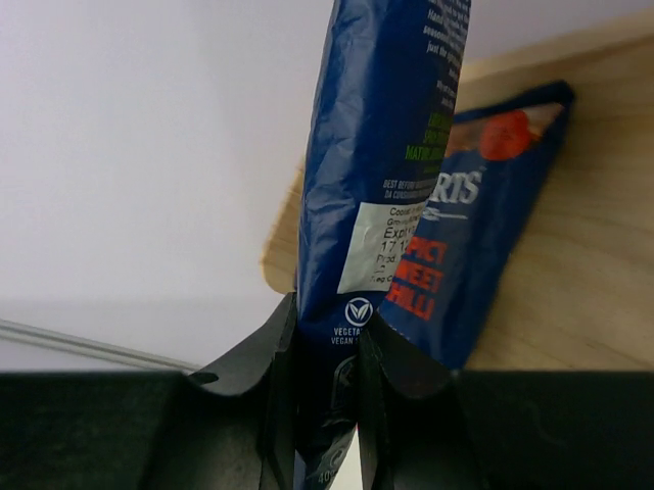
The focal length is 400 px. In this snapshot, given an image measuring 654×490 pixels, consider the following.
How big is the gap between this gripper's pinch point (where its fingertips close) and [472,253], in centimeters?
10.2

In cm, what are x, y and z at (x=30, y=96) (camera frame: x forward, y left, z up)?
(46.7, 35.5, 18.1)

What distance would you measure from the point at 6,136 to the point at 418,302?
56.6cm

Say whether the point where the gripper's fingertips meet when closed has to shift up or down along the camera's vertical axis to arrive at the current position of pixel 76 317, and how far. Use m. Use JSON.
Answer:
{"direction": "down", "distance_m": 0.124}

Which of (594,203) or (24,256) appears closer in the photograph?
(594,203)

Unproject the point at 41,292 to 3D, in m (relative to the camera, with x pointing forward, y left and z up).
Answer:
(0.754, 0.552, -0.082)

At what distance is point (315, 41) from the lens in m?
0.436

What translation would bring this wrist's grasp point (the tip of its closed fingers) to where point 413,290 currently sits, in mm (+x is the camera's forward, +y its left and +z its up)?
(90, -51, -5)

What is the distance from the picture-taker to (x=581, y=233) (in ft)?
0.625

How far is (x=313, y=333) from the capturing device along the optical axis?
10.1 cm

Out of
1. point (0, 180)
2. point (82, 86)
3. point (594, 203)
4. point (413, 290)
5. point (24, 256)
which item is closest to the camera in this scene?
point (594, 203)

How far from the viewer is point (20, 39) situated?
1.387ft

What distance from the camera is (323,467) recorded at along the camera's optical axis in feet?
0.356

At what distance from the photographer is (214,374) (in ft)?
0.251

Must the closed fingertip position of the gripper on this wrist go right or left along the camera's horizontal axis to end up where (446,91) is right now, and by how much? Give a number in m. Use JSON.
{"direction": "right", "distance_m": 0.028}

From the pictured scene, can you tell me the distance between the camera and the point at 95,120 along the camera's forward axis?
0.494 m

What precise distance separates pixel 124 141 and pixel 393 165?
0.527 metres

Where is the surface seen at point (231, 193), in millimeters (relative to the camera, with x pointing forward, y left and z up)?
(590, 147, 82)

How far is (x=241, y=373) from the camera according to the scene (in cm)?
7.7

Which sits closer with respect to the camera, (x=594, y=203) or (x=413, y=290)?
(x=594, y=203)

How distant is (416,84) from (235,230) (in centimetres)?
58.8

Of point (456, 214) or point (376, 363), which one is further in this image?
point (456, 214)

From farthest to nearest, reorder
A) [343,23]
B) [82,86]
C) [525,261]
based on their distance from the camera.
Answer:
[82,86], [525,261], [343,23]

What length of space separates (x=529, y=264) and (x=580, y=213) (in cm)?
3.4

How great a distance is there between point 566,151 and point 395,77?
16.8 cm

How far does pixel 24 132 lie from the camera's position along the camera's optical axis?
0.501 meters

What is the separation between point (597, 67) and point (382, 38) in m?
0.164
